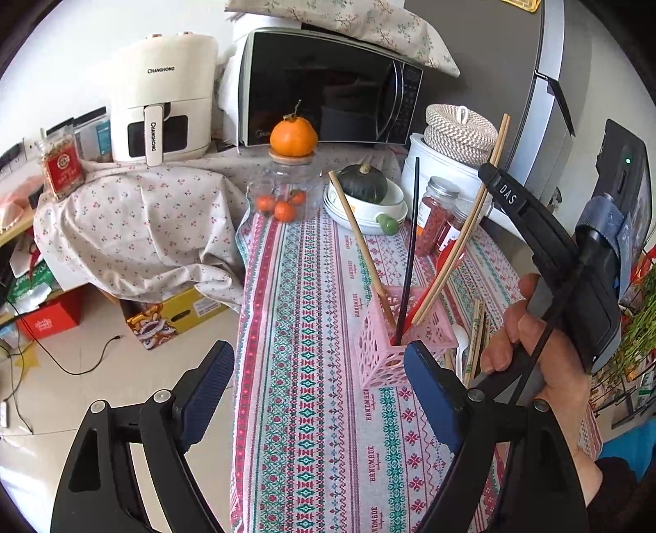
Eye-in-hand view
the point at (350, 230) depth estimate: 480 mm
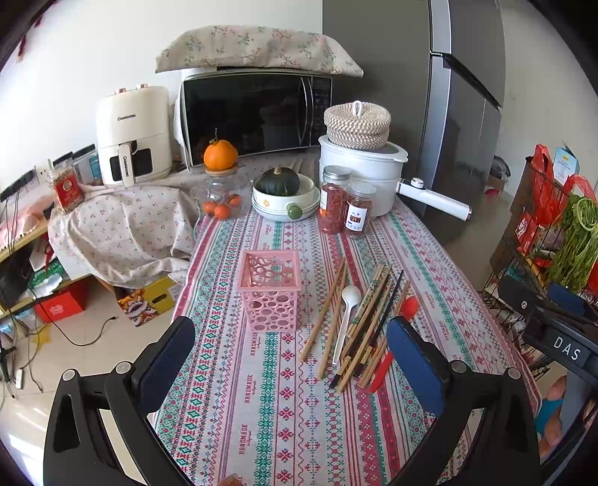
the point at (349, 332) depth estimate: 316 mm
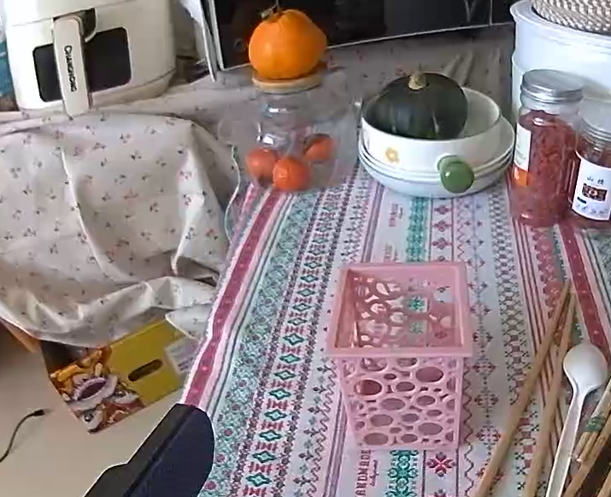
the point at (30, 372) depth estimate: 861 mm
